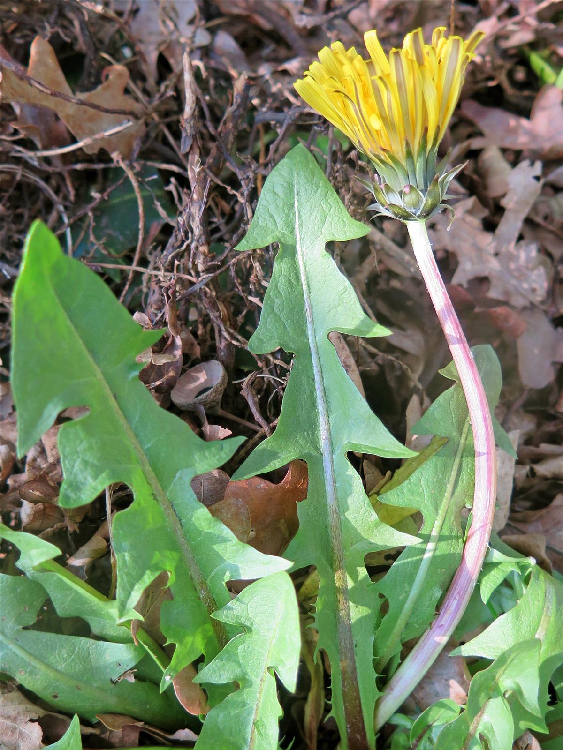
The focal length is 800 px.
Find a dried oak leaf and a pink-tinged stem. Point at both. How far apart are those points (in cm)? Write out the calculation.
Dried oak leaf: pixel (491, 255), depth ≈ 21.4 cm
Pink-tinged stem: pixel (480, 491), depth ≈ 15.4 cm
Gap across the image ≈ 5.7 cm
Depth gap = 21.4 − 15.4 = 6.0 cm
Straight-line distance = √(gap across the image² + depth gap²) = √(5.7² + 6.0²) = 8.3 cm
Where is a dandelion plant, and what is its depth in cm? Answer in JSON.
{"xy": [411, 195], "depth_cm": 14.9}
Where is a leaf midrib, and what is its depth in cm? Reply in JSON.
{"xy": [334, 505], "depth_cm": 15.6}
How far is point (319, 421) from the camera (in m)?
0.158
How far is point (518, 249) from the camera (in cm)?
21.6
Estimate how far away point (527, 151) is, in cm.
22.4
